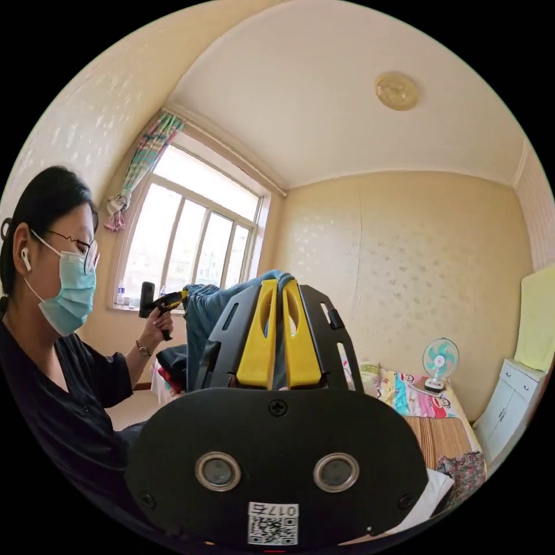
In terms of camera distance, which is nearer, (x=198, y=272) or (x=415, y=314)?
(x=415, y=314)

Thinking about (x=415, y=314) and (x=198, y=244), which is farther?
(x=198, y=244)

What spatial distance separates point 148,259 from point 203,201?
1.251 metres

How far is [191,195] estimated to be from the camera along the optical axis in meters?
2.107

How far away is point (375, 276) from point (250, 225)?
2.365 m

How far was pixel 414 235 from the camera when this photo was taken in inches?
65.52

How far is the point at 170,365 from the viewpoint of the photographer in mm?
977

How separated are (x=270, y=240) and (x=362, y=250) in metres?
1.732

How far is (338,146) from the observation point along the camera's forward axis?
6.090 feet

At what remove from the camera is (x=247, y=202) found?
9.892ft

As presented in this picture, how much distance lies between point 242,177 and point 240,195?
1.138 ft

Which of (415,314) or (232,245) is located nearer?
(415,314)

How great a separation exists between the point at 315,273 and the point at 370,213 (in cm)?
130.9

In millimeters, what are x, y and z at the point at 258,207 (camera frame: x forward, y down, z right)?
(3195, -1601, -398)

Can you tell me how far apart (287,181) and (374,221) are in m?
2.036

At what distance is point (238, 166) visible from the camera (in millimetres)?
2388

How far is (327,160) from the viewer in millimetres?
2229

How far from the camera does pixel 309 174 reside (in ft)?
8.871

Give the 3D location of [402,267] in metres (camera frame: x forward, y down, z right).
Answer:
(1.761, -0.215, 1.670)

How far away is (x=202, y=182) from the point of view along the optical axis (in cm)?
224.1

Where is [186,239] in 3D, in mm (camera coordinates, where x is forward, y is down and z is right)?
(2151, -666, -1356)
